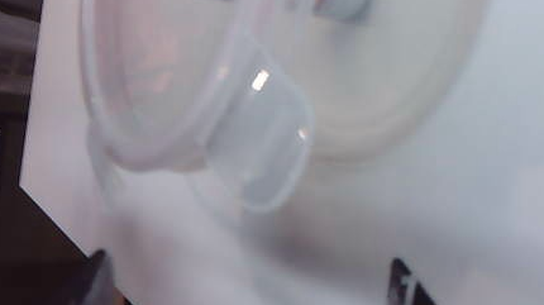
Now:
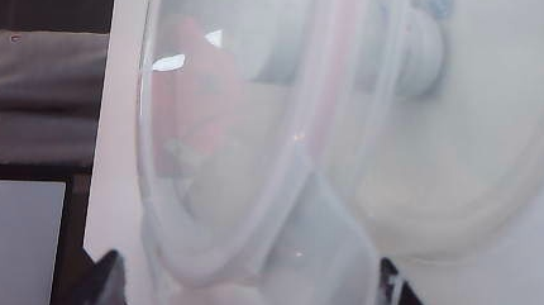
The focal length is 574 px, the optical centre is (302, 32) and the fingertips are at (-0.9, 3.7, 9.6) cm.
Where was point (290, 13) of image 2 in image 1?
out of view
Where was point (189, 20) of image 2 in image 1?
out of view
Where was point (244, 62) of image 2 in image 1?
out of view
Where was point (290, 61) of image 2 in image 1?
out of view
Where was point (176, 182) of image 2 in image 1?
[124, 89]
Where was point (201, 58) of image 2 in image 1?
out of view
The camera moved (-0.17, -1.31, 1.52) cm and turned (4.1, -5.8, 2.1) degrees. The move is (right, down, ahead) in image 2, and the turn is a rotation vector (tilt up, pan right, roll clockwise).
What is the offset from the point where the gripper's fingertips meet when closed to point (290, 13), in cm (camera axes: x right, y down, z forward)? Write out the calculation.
In image 1: out of view, so can't triangulate
Depth by eye ≈ 17.1 cm
Right of the camera = (x - centre x) * depth / focal length = (290 - 302) * 17.1 / 574 = -0.4 cm
Down from the camera = (y - centre y) * depth / focal length = (13 - 32) * 17.1 / 574 = -0.6 cm
From the fingertips = (right, down, depth) - fingertips = (-0.4, -0.6, 17.1) - (-0.9, 3.7, 9.6) = (0.5, -4.3, 7.5) cm
Would closing now pinch that exact spot? no
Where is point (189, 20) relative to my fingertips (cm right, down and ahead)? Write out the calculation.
In image 1: out of view, so can't triangulate
Depth by eye ≈ 22.4 cm
Right of the camera = (x - centre x) * depth / focal length = (189 - 302) * 22.4 / 574 = -4.4 cm
Down from the camera = (y - centre y) * depth / focal length = (20 - 32) * 22.4 / 574 = -0.5 cm
From the fingertips = (right, down, depth) - fingertips = (-4.4, -0.5, 22.4) - (-0.9, 3.7, 9.6) = (-3.5, -4.2, 12.8) cm
Would closing now pinch that exact spot? no
